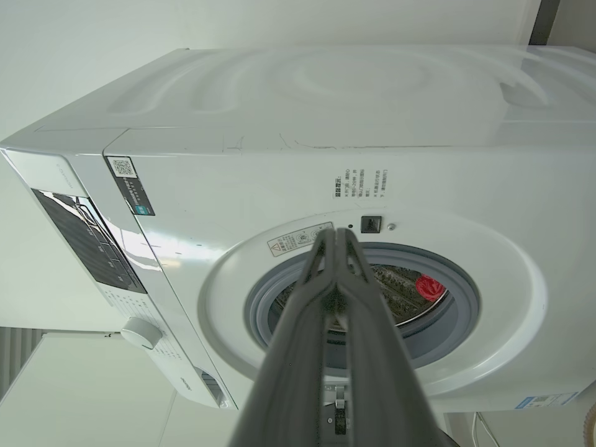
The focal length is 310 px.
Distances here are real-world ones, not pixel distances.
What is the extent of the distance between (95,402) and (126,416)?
6.08 inches

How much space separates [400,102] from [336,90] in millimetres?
89

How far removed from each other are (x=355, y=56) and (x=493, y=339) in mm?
542

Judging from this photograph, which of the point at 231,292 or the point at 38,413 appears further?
the point at 38,413

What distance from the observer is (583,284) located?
0.336 meters

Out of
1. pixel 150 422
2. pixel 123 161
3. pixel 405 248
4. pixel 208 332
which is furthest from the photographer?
pixel 150 422

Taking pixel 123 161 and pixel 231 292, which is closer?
pixel 123 161

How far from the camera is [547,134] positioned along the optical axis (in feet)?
0.821

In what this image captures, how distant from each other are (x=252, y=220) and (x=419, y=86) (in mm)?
277

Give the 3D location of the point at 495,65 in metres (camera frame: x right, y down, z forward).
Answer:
(0.322, -0.260, 0.462)

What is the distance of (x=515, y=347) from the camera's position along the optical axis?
444 mm

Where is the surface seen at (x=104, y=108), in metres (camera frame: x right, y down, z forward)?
(-0.214, -0.128, 0.358)

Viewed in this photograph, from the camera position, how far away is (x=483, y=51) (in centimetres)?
56.1

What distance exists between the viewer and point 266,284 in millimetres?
404

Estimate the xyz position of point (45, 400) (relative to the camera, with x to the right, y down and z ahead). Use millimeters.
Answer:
(-994, 698, 1270)

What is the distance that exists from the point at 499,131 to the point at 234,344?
1.561 feet

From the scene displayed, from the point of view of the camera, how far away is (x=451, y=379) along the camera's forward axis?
539 millimetres

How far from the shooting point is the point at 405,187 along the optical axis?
0.273m

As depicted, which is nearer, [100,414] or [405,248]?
[405,248]

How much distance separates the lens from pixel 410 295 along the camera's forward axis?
1.946 ft

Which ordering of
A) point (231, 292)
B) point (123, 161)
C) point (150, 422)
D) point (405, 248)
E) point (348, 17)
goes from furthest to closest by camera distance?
point (150, 422)
point (348, 17)
point (231, 292)
point (405, 248)
point (123, 161)

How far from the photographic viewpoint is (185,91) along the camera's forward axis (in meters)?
0.394

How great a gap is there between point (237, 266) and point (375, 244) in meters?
0.170
